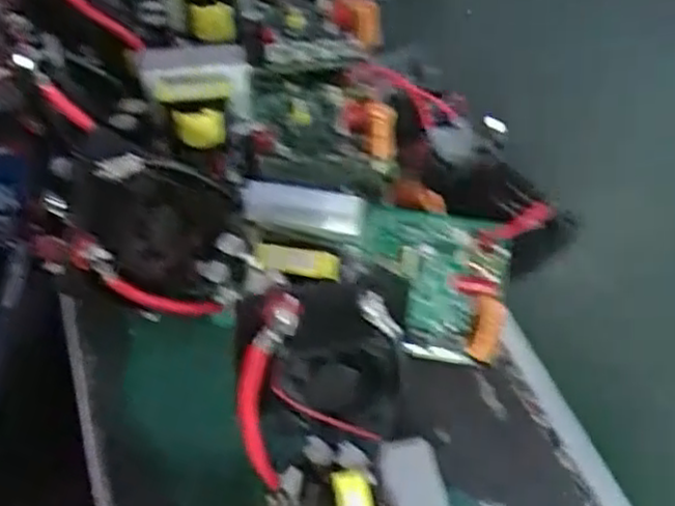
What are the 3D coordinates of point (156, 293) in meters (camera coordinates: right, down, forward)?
(-0.112, 0.025, 0.476)

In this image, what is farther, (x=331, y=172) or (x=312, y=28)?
(x=312, y=28)

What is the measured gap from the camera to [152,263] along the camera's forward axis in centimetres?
46.7

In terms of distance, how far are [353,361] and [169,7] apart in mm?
381

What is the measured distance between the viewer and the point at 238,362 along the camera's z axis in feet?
1.380

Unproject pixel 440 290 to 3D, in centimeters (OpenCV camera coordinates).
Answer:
(7.0, 2.6, 51.8)

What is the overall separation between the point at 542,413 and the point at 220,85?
12.22 inches

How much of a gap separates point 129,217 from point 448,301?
0.706 ft

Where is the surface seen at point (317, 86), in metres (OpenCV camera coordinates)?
(-0.016, -0.135, 0.621)

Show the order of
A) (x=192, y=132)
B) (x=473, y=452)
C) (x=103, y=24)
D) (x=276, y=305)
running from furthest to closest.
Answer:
(x=103, y=24)
(x=192, y=132)
(x=473, y=452)
(x=276, y=305)

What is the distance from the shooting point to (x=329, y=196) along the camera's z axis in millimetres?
477

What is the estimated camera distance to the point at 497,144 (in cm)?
58.7

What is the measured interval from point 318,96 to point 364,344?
0.253 m

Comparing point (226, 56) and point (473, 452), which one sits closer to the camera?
point (473, 452)

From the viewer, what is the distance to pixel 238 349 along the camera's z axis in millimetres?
422

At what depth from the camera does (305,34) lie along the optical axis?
2.107ft

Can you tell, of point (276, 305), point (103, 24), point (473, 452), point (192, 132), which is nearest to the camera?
point (276, 305)

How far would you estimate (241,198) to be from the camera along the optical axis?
19.88 inches

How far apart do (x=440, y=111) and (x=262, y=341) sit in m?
0.276

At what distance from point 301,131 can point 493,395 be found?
24.1 centimetres

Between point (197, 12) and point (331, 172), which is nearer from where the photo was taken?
point (331, 172)

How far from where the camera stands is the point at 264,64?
0.638m

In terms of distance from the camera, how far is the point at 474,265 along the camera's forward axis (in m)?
0.504
